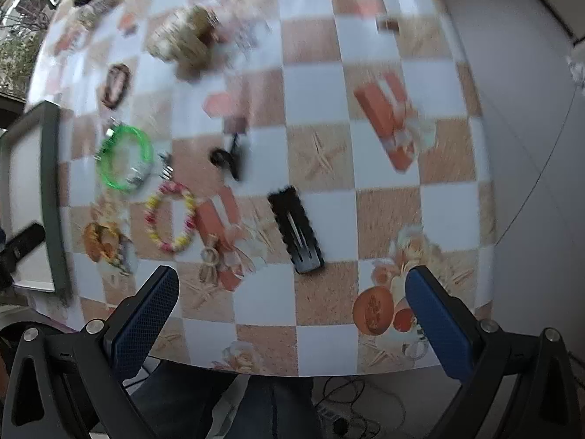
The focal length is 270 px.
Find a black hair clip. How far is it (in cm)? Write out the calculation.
Location: (297, 233)
Edge pixels: (280, 190), (312, 272)
Apparent size = √((312 − 280)² + (272 − 190)²) = 88 px
True size ≈ 8.3 cm
Depth = focal length × true size ÷ apparent size = 270 × 8.3 ÷ 88 = 25.5 cm
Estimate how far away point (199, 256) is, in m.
0.265
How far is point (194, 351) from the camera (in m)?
0.260
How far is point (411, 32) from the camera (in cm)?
24.3
